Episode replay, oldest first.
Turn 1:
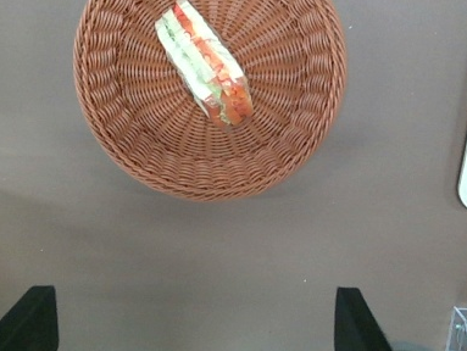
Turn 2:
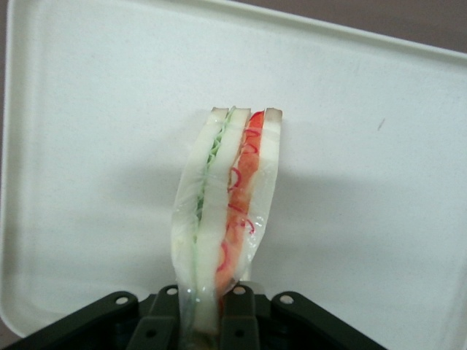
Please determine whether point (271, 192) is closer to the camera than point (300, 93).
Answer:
Yep.
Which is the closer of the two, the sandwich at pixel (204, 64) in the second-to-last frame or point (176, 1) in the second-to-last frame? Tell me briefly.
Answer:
Should be the sandwich at pixel (204, 64) in the second-to-last frame.
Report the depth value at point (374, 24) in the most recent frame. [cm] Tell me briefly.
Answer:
Its depth is about 19.9 cm.
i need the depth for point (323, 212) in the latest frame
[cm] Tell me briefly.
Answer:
Roughly 22.0 cm from the viewpoint.
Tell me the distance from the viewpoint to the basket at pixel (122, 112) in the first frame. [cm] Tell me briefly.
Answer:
I'd estimate 55.1 cm.
